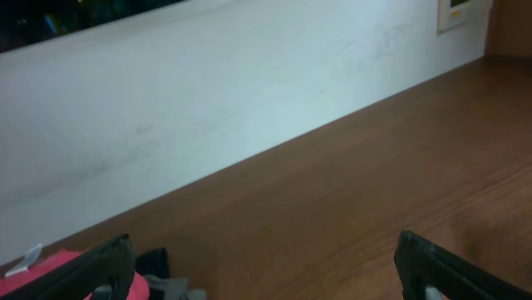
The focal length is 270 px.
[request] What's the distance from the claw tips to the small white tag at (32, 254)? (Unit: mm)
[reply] 414 millimetres
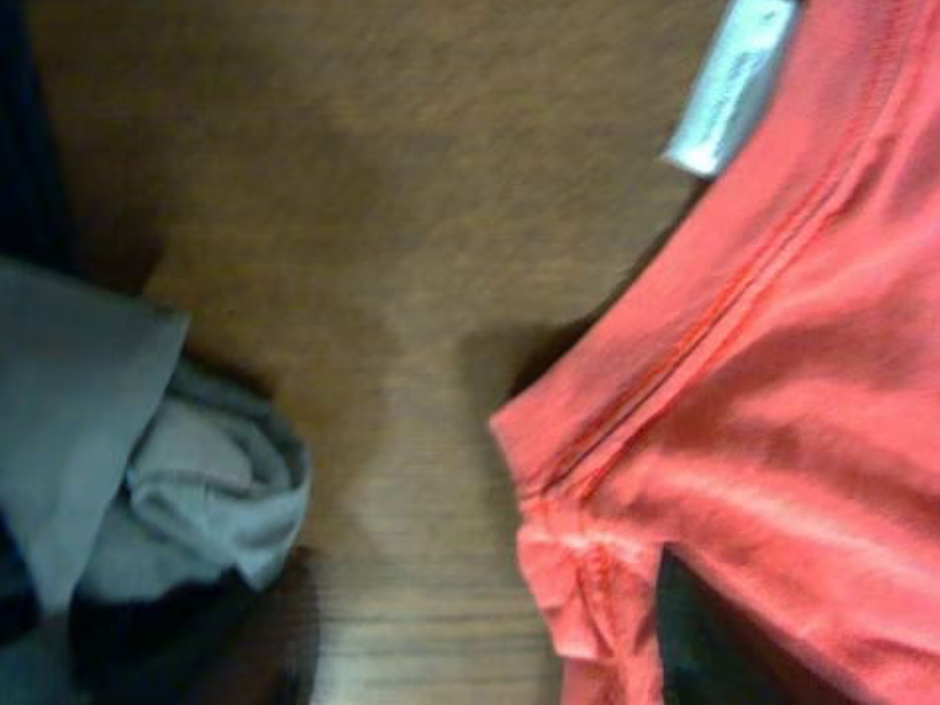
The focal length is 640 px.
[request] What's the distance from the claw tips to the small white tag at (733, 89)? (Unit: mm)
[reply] 102 millimetres
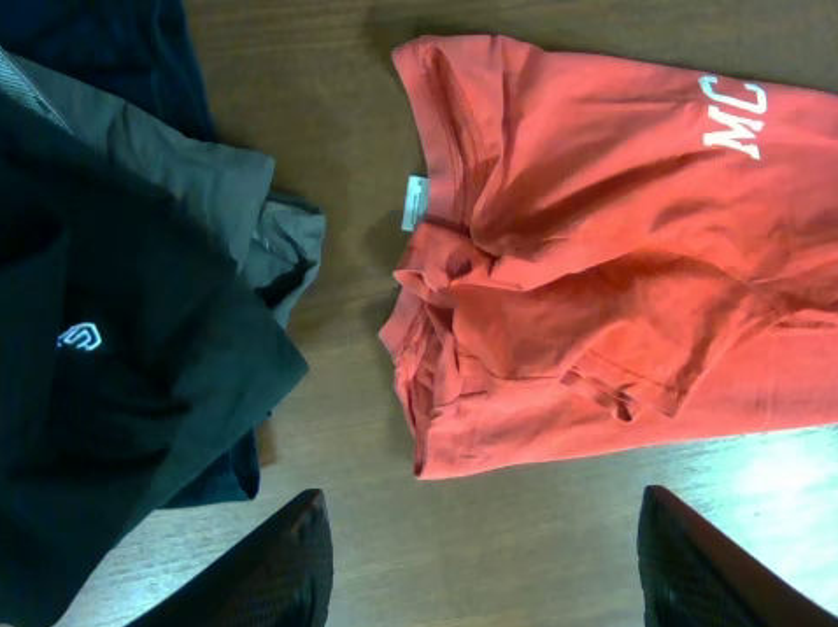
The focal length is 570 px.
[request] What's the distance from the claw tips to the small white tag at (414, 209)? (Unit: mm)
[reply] 277 millimetres
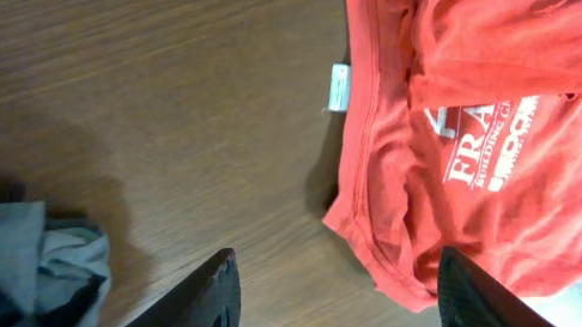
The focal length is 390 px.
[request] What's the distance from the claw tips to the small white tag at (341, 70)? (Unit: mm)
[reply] 207 millimetres
